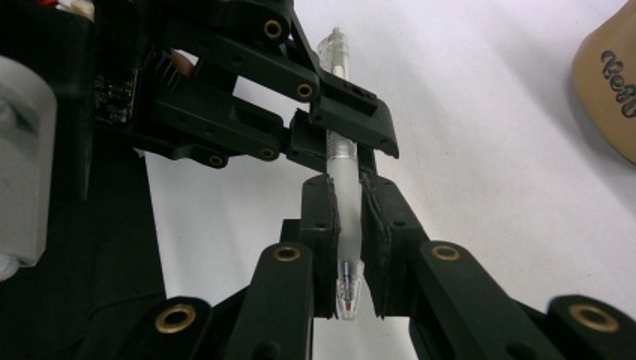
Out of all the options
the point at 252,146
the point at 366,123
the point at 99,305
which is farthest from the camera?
the point at 99,305

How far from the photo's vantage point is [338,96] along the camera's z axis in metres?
0.110

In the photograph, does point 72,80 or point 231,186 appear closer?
point 72,80

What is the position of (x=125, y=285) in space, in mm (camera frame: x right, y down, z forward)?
(-135, 74, 228)

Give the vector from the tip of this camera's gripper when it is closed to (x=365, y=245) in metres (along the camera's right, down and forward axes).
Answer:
(0.004, 0.010, -0.023)

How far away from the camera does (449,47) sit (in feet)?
0.677

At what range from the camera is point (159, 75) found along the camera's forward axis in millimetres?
117

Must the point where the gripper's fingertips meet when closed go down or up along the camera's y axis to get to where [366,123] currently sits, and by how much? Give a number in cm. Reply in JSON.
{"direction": "up", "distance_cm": 2.7}

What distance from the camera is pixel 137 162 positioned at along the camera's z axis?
27.5 cm

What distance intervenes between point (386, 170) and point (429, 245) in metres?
0.116

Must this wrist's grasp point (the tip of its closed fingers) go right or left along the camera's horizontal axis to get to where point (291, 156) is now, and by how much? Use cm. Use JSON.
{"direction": "left", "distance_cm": 1.9}

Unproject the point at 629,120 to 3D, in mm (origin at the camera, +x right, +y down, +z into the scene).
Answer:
(137, -26, 142)

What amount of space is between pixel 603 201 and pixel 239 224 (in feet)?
0.623

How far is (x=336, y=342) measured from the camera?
0.160 m

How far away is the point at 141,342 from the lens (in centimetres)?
5.0

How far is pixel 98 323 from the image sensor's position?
0.717ft

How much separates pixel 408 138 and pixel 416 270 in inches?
5.18

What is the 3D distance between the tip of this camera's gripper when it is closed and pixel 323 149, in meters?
0.034

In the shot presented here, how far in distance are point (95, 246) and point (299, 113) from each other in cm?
20.8

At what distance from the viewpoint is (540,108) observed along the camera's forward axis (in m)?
0.178

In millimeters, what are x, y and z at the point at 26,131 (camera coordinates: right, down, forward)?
(-68, -12, 76)

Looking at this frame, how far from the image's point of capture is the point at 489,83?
191 millimetres

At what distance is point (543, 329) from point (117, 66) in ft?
0.414

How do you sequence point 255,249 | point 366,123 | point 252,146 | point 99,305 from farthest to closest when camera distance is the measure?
point 99,305
point 255,249
point 252,146
point 366,123

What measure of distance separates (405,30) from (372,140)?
143mm

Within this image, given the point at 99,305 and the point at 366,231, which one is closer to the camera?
the point at 366,231
